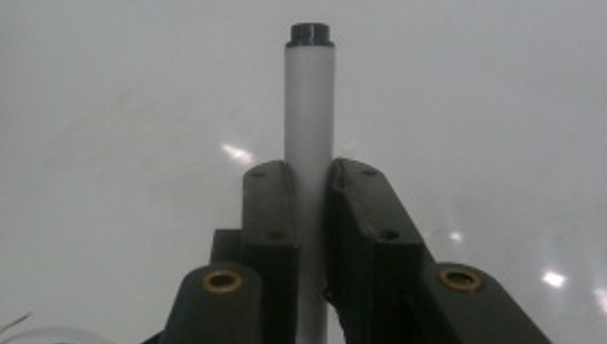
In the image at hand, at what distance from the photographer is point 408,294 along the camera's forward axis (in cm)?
7.7

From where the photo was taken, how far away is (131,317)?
0.657 ft

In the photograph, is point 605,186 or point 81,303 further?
point 81,303

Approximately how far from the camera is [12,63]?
0.262m

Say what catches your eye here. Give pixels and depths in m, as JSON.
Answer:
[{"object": "white marker", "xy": [308, 175], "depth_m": 0.105}]

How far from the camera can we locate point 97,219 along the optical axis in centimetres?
21.8

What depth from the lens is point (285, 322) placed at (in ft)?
0.257

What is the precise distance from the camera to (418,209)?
0.178 metres

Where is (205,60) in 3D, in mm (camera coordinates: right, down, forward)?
(-45, -50, 222)

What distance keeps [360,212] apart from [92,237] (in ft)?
0.555

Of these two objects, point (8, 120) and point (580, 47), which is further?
point (8, 120)

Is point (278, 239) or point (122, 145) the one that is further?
point (122, 145)

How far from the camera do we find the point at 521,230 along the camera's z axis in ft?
0.545

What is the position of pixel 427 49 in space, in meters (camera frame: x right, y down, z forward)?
(0.046, -0.046, 0.192)

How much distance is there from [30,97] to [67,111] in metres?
0.029

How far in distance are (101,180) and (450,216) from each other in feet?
0.496

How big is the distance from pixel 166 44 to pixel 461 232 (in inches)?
6.09

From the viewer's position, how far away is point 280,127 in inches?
7.96
